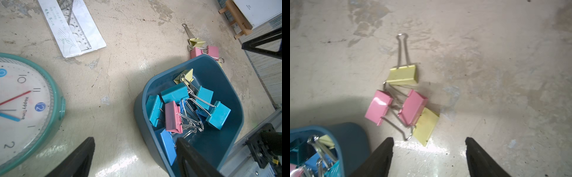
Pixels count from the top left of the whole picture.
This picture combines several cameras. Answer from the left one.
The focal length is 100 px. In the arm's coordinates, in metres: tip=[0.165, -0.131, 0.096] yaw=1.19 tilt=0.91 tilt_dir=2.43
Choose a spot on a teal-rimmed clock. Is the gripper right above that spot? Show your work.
Teal-rimmed clock: at (22, 99)
Where the gripper would land: (119, 136)
Offset right in the picture: about -0.118 m
Offset up in the picture: about 0.040 m
Picture right, in the arm's axes = (cos(yaw), sin(yaw)) = (cos(1.19), sin(1.19)) = (0.372, 0.928)
Picture up, in the arm's axes = (-sin(yaw), cos(yaw)) = (-0.928, 0.372)
Move = offset right * picture right + offset up * picture up = -0.118 * (0.372, 0.928) + 0.040 * (-0.928, 0.372) = (-0.081, -0.095) m
Goal = tip + move = (0.165, -0.131) + (-0.081, -0.095) = (0.084, -0.226) m
Length of the move = sqrt((-0.081)^2 + (-0.095)^2) = 0.125 m
Lined up (within 0.02 m)? 0.125 >= 0.02, so no
